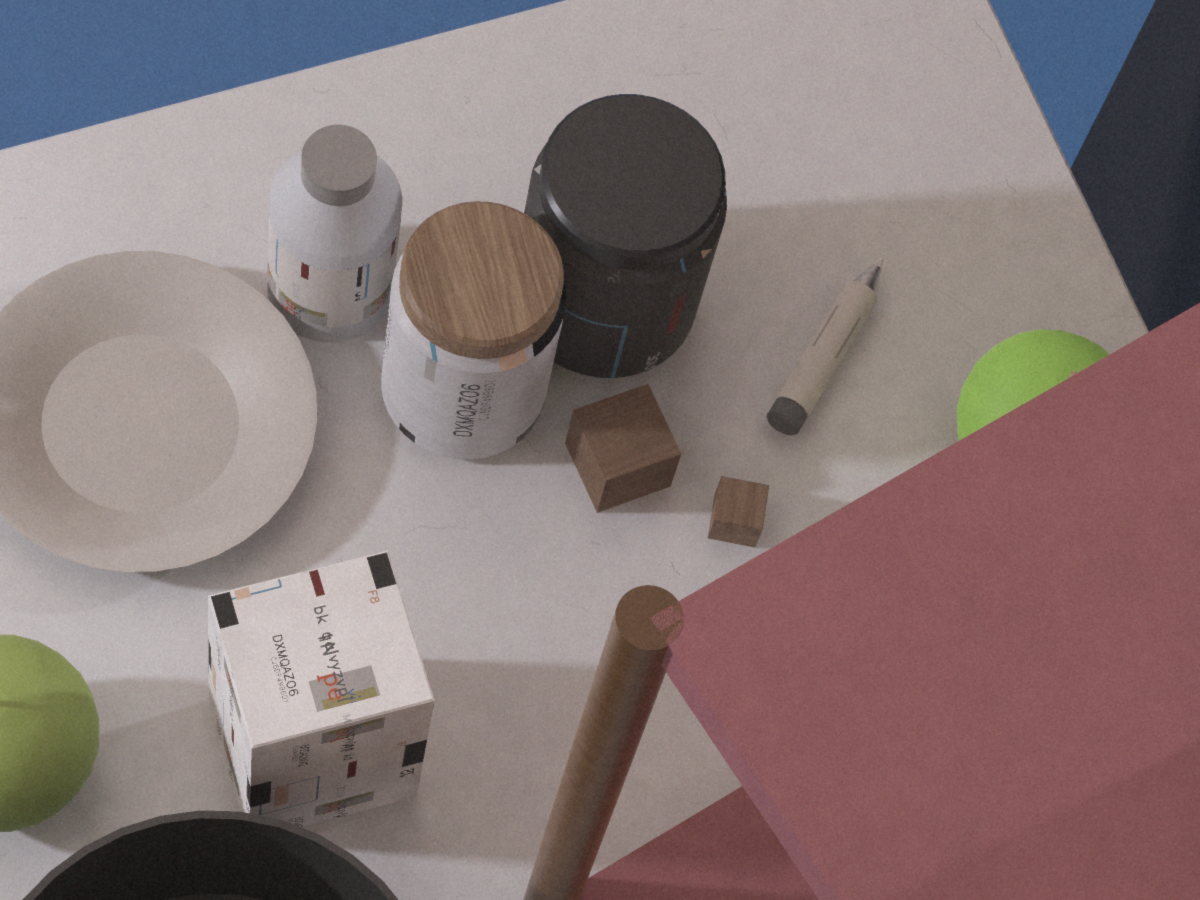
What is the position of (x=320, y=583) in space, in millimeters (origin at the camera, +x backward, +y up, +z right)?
(-1165, -50, -104)

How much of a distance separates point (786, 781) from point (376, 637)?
26.9 centimetres

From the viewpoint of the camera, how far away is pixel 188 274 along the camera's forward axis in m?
1.322

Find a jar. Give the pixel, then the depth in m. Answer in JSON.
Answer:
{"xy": [629, 228], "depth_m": 1.244}

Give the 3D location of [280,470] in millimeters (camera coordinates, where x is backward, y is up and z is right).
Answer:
(-1292, -8, -132)

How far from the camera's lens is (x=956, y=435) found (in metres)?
1.350

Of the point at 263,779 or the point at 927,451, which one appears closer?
the point at 263,779

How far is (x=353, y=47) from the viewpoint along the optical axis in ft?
6.999

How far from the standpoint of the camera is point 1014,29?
2.199 meters

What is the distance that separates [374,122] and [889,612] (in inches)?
19.84

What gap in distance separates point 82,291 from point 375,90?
166 mm

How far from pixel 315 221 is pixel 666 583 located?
21.1 cm

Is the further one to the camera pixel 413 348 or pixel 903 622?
pixel 413 348

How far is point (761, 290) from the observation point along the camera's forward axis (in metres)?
1.368

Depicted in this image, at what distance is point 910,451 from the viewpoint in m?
1.345

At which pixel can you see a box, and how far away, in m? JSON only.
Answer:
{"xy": [319, 692], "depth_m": 1.148}

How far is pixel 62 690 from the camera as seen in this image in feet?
3.918

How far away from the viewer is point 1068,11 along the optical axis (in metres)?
2.210

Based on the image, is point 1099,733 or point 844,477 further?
point 844,477
